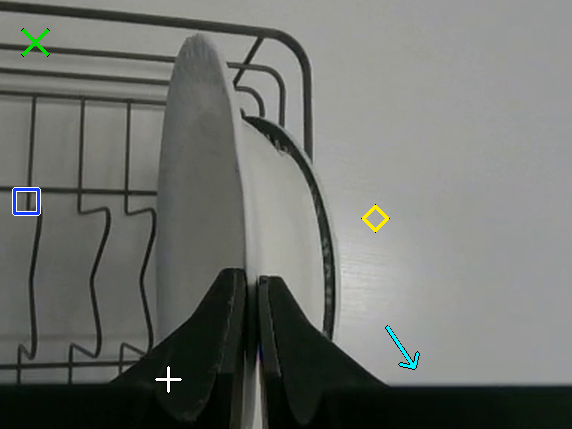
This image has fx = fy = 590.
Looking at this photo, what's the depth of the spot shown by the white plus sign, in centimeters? 8.1 cm
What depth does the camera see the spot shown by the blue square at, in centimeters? 37.7 cm
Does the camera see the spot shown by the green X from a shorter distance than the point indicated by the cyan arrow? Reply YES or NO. YES
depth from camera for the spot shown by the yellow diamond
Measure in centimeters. 44.6 cm
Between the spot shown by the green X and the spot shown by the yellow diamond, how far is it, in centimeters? 27.3 cm
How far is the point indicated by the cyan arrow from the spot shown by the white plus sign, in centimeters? 39.3 cm
